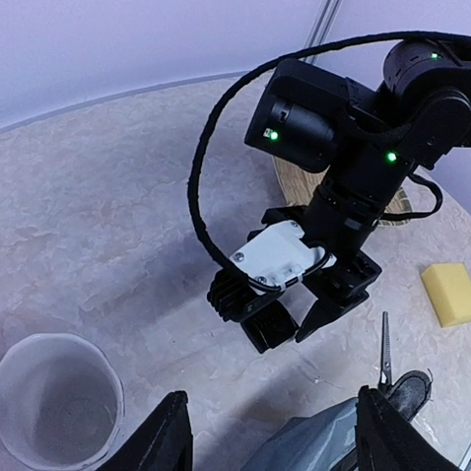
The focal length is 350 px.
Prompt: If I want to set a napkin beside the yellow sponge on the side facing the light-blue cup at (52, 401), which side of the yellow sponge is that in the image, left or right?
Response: left

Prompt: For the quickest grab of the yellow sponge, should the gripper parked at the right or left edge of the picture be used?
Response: right

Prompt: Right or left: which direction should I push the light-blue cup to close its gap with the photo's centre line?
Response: right

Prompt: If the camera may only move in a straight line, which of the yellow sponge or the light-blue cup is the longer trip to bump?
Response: the yellow sponge

